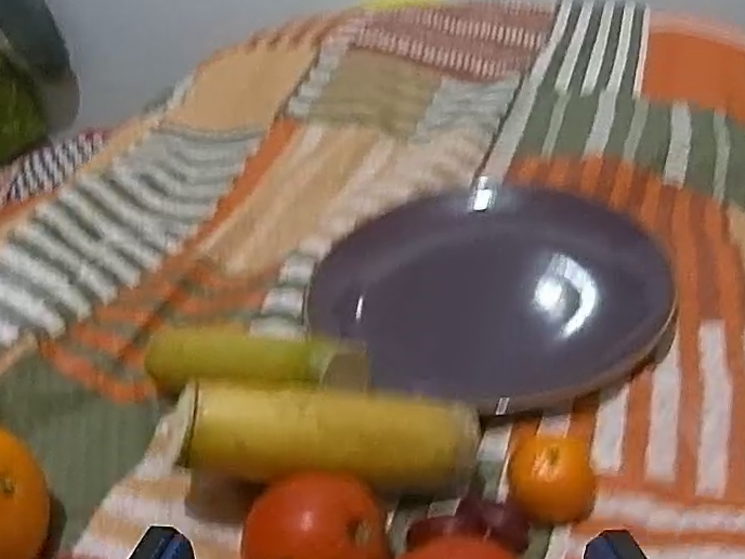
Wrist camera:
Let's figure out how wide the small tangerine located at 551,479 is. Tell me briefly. Around 1.3 in, I'd say.
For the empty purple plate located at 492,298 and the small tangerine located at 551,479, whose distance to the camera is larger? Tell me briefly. My answer is the empty purple plate.
